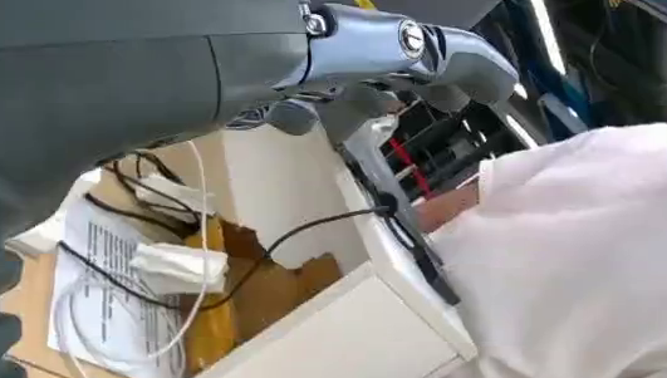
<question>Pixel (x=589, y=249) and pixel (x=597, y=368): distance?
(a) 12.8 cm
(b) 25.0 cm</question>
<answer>a</answer>
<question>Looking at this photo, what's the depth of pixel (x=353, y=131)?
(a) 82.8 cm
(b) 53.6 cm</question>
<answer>b</answer>
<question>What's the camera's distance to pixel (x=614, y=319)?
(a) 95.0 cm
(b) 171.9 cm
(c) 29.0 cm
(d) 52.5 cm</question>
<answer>d</answer>
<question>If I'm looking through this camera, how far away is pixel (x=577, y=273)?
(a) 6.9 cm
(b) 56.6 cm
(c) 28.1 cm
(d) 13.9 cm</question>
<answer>b</answer>
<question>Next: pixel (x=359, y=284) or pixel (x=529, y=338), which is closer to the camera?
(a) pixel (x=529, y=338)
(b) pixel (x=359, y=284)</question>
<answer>b</answer>
